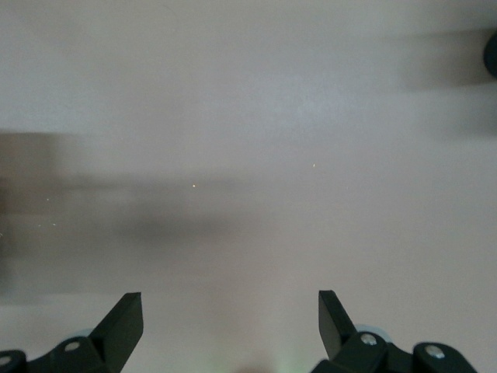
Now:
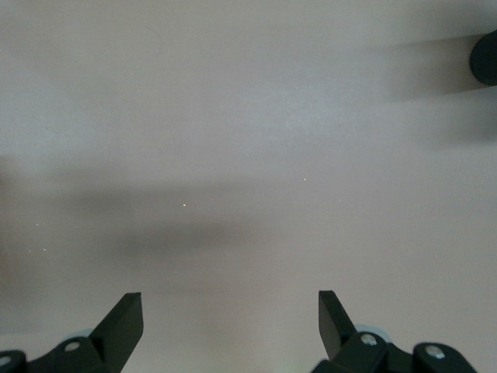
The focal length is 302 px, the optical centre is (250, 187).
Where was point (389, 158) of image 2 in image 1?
[398, 147]
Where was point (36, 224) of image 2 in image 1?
[47, 200]
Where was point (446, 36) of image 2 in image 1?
[462, 27]
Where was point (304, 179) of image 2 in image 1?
[314, 165]
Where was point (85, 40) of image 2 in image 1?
[101, 16]
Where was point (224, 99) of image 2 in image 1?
[238, 82]
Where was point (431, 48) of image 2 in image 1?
[446, 39]
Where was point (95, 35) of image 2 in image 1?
[110, 11]
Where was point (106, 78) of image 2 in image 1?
[120, 56]
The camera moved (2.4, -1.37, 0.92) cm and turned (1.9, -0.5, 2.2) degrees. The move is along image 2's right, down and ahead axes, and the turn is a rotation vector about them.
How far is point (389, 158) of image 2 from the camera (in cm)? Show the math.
In image 1: (398, 147)
Lens distortion: small
With the camera's turn undone = (398, 147) rotated by (-1.9, 0.5, -2.2) degrees = (399, 151)
Parallax in x = 399 - 389 = 10 px
Pixels from centre = 399 - 250 = 149 px
Depth = (focal length · move right - pixels from centre · move ahead) / parallax = (302 · 2.4 - 149 · 0.92) / 10 = (724.8 - 137.08) / 10 = 587.72 / 10 = 58.8 cm
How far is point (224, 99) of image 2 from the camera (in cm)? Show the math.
In image 1: (238, 82)
Lens distortion: small
With the camera's turn undone = (238, 82) rotated by (-1.9, 0.5, -2.2) degrees = (237, 94)
Parallax in x = 237 - 224 = 13 px
Pixels from centre = 237 - 250 = -13 px
Depth = (focal length · move right - pixels from centre · move ahead) / parallax = (302 · 2.4 - (-13) · 0.92) / 13 = (724.8 - (-11.96)) / 13 = 736.76 / 13 = 56.7 cm
